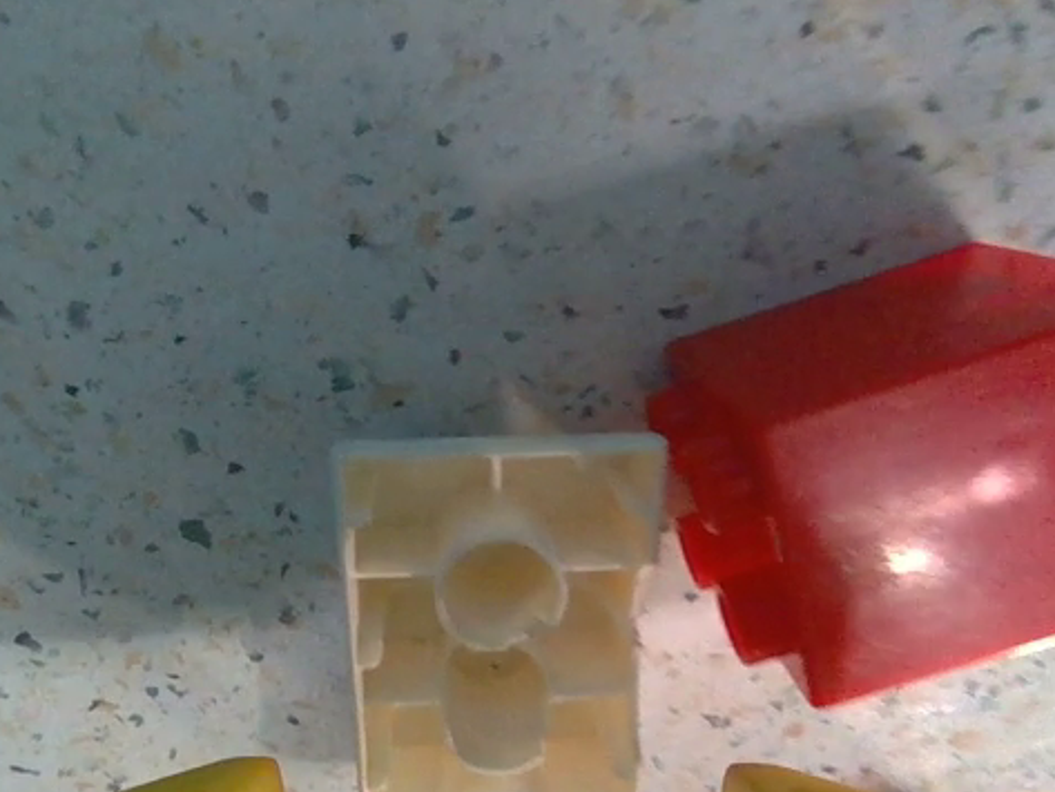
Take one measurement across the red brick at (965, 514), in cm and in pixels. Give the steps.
Actual span ≈ 4.3 cm
Edge pixels: (891, 270), (1008, 652)
Apparent span = √((1008 - 891)² + (652 - 270)²) = 400 px
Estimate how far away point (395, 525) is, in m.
0.086
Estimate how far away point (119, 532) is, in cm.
10.7
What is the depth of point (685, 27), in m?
0.089
